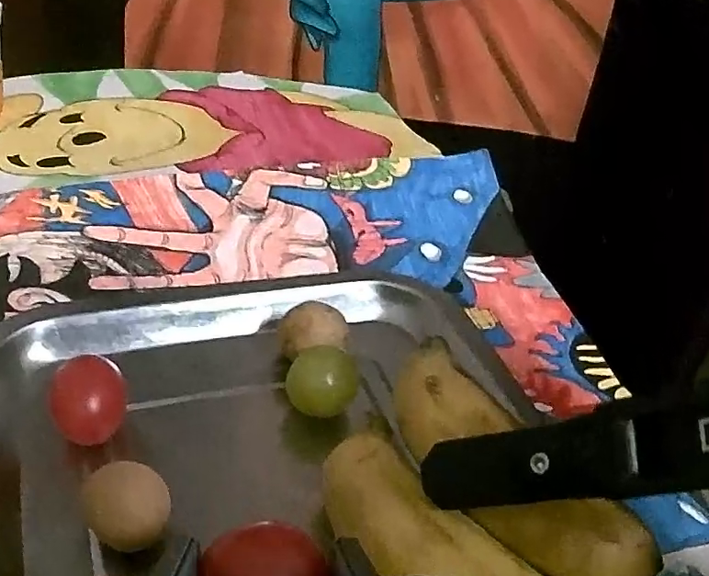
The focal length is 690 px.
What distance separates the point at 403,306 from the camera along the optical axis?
0.302 meters

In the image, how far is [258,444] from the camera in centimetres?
23.1

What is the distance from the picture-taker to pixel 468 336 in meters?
0.280

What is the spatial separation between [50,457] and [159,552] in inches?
2.15

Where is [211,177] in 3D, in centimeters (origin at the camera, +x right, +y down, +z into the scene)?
(-7.6, -6.1, 36.2)

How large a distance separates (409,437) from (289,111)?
0.377m

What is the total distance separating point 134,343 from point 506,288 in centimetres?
18.5

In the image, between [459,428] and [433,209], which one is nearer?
[459,428]

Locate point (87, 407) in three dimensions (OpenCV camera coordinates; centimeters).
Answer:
(-8.7, 3.8, 20.8)

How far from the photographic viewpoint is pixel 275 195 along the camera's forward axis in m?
0.362

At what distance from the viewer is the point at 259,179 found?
1.202ft

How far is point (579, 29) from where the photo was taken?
31.90 inches

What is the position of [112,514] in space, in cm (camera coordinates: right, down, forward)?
(-6.8, 6.4, 17.7)

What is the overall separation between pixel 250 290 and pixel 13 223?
140 mm

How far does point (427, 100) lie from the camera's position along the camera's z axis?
83.6 cm

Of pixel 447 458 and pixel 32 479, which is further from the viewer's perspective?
pixel 32 479

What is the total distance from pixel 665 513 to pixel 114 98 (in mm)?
468

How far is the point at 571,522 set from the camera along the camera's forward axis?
0.170 m

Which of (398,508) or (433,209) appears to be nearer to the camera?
(398,508)

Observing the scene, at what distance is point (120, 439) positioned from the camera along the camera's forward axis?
222 mm

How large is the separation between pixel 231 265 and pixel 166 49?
523 mm

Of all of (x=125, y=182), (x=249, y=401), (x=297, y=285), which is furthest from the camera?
(x=125, y=182)

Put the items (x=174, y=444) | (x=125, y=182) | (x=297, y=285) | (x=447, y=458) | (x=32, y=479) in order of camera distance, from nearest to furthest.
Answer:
1. (x=447, y=458)
2. (x=32, y=479)
3. (x=174, y=444)
4. (x=297, y=285)
5. (x=125, y=182)
